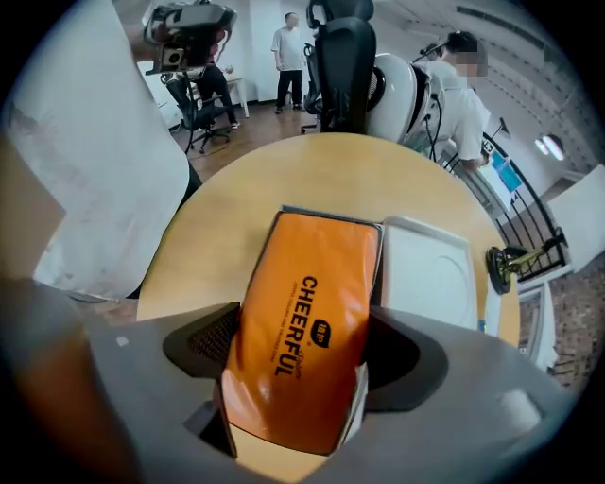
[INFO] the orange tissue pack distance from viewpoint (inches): 3.5
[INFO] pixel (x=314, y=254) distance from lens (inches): 4.0
